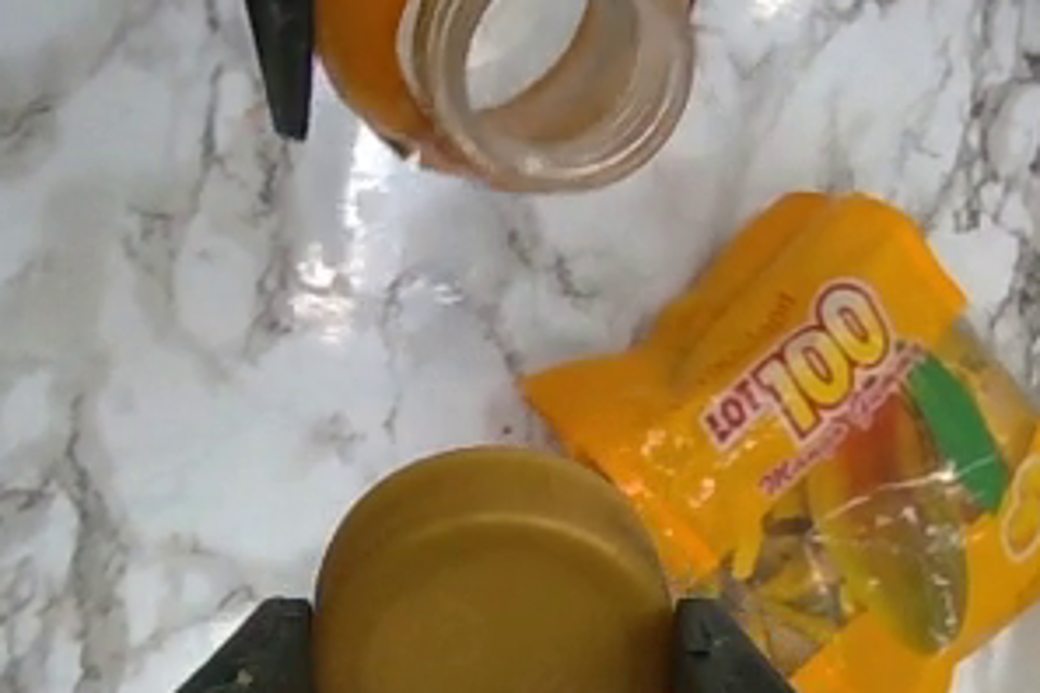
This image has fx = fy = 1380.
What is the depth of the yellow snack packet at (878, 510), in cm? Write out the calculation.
True size ≈ 15.0 cm
Endpoints: (697, 282), (982, 641)
Size in pixels = √((982 - 697)² + (641 - 282)²) = 458 px
Depth = focal length · true size / size in pixels = 1380 · 15.0 / 458 = 45.2 cm
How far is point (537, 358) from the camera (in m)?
0.47
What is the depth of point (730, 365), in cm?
42.0
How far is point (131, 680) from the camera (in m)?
0.43
